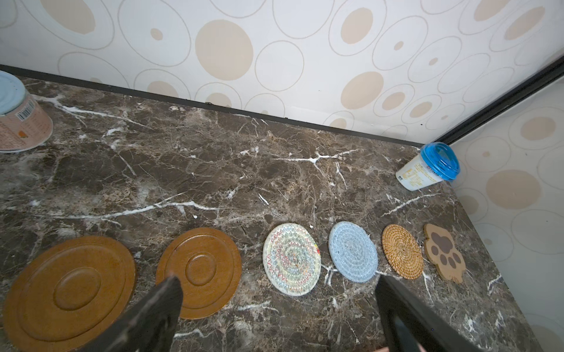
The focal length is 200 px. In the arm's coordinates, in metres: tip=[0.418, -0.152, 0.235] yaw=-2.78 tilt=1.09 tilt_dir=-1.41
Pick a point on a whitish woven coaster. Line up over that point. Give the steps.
Whitish woven coaster: at (290, 251)
Going straight down, the gripper lands at: (223, 305)
Error right in the picture ≈ 0.100 m
Error up in the picture ≈ 0.073 m
Picture right, in the arm's axes = (cos(yaw), sin(yaw)) = (cos(-2.78), sin(-2.78)) = (-0.935, -0.354)
Picture up, in the arm's axes = (-sin(yaw), cos(yaw)) = (0.354, -0.935)
Move = error right × picture right + error up × picture up = 0.100 × (-0.935, -0.354) + 0.073 × (0.354, -0.935) = (-0.068, -0.104) m
Goal = tip + move = (0.418, -0.152) + (-0.068, -0.104) = (0.350, -0.256) m
Distance to move = √((-0.068)² + (-0.104)²) = 0.124 m
Lined up already (within 0.02 m)? 0.124 ≥ 0.02, so no
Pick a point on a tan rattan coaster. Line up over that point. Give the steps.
Tan rattan coaster: at (402, 251)
Going straight down, the gripper lands at: (223, 305)
Error right in the picture ≈ 0.362 m
Error up in the picture ≈ 0.094 m
Picture right, in the arm's axes = (cos(yaw), sin(yaw)) = (cos(-2.78), sin(-2.78)) = (-0.935, -0.354)
Picture up, in the arm's axes = (-sin(yaw), cos(yaw)) = (0.354, -0.935)
Move = error right × picture right + error up × picture up = 0.362 × (-0.935, -0.354) + 0.094 × (0.354, -0.935) = (-0.305, -0.216) m
Goal = tip + move = (0.418, -0.152) + (-0.305, -0.216) = (0.113, -0.368) m
Distance to move = √((-0.305)² + (-0.216)²) = 0.374 m
Lined up already (within 0.02 m)? 0.374 ≥ 0.02, so no
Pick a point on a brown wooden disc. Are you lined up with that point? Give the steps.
Brown wooden disc: at (200, 257)
Going straight down, the gripper lands at: (223, 305)
Error right in the picture ≈ -0.039 m
Error up in the picture ≈ 0.054 m
Picture right, in the arm's axes = (cos(yaw), sin(yaw)) = (cos(-2.78), sin(-2.78)) = (-0.935, -0.354)
Picture up, in the arm's axes = (-sin(yaw), cos(yaw)) = (0.354, -0.935)
Move = error right × picture right + error up × picture up = -0.039 × (-0.935, -0.354) + 0.054 × (0.354, -0.935) = (0.056, -0.037) m
Goal = tip + move = (0.418, -0.152) + (0.056, -0.037) = (0.474, -0.189) m
Distance to move = √(0.056² + (-0.037)²) = 0.067 m
Lined up (within 0.02 m)? 0.067 ≥ 0.02, so no
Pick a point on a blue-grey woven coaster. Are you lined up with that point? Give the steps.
Blue-grey woven coaster: at (353, 252)
Going straight down, the gripper lands at: (223, 305)
Error right in the picture ≈ 0.231 m
Error up in the picture ≈ 0.082 m
Picture right, in the arm's axes = (cos(yaw), sin(yaw)) = (cos(-2.78), sin(-2.78)) = (-0.935, -0.354)
Picture up, in the arm's axes = (-sin(yaw), cos(yaw)) = (0.354, -0.935)
Move = error right × picture right + error up × picture up = 0.231 × (-0.935, -0.354) + 0.082 × (0.354, -0.935) = (-0.187, -0.158) m
Goal = tip + move = (0.418, -0.152) + (-0.187, -0.158) = (0.231, -0.310) m
Distance to move = √((-0.187)² + (-0.158)²) = 0.245 m
Lined up (within 0.02 m)? 0.245 ≥ 0.02, so no
